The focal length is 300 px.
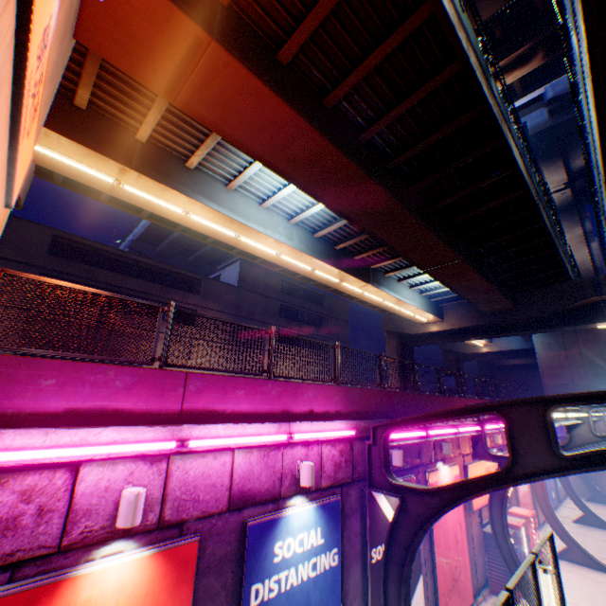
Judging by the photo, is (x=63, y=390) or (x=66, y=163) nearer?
(x=63, y=390)

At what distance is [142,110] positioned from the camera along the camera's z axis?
32.2ft

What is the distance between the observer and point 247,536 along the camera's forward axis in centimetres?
539

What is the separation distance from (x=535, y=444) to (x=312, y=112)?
30.4ft

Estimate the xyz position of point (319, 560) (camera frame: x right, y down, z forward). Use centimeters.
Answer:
(35, 540, 637)

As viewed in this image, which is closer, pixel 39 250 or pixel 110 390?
pixel 110 390

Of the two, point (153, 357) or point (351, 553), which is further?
point (351, 553)

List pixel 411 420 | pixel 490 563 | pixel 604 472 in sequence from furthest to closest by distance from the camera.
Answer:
pixel 604 472 > pixel 490 563 > pixel 411 420

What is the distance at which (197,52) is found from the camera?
6617 mm

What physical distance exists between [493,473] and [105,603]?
20.4ft

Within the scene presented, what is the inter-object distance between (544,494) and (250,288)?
27.3 meters

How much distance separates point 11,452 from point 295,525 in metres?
5.00

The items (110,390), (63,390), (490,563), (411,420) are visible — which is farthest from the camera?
(490,563)

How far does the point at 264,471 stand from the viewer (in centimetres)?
600

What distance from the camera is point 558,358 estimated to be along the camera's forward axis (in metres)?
28.3

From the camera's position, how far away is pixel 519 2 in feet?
61.4

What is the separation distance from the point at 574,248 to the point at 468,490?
3943cm

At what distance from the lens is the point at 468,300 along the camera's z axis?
21.5 metres

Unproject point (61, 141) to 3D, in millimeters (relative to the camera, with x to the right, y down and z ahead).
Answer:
(-7255, -4841, 9086)

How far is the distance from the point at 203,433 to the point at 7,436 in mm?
2467

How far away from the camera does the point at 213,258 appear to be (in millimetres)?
50906

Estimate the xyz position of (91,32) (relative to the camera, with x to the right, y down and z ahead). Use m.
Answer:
(-4.41, -5.64, 6.32)

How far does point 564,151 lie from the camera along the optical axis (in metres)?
28.0
